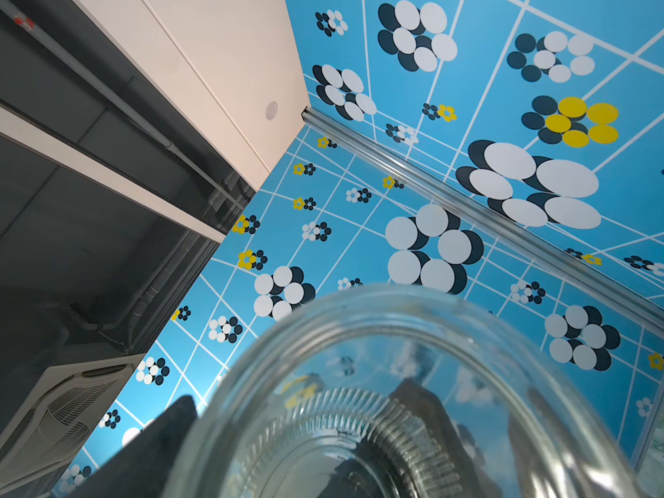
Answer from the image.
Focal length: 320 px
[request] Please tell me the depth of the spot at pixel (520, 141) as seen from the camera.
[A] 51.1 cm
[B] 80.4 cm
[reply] [A] 51.1 cm
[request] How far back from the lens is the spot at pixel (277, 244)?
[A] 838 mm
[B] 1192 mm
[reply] [A] 838 mm
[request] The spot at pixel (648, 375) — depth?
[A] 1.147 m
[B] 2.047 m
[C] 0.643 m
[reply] [C] 0.643 m
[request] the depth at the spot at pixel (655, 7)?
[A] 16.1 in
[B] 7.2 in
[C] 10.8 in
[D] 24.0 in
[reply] [C] 10.8 in
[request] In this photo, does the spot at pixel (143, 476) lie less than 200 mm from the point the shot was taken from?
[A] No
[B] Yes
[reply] [B] Yes
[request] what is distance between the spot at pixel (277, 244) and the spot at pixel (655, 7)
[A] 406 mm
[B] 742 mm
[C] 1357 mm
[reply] [B] 742 mm
